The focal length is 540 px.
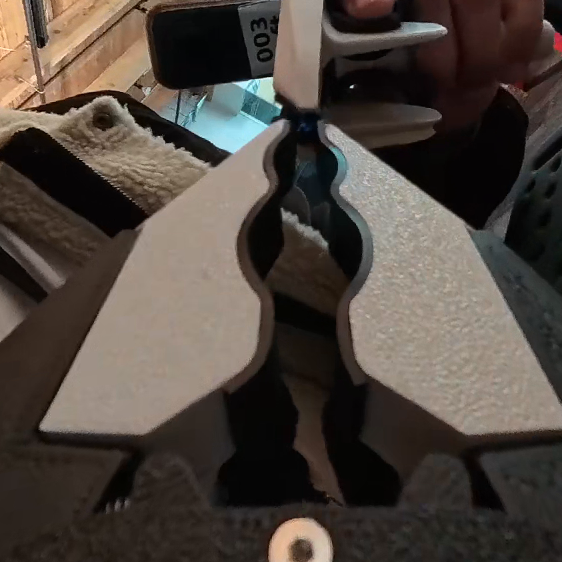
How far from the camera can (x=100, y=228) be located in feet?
1.063

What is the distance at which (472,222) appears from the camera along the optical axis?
321 millimetres

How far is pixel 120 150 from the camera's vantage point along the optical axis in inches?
13.16

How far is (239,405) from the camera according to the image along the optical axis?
0.243 ft

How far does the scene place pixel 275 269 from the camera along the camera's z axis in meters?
0.316

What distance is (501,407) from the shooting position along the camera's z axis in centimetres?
6.9

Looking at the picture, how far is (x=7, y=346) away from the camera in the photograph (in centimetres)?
8.0

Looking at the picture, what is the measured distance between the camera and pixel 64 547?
0.057m

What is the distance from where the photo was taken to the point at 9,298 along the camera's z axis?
1.020 feet
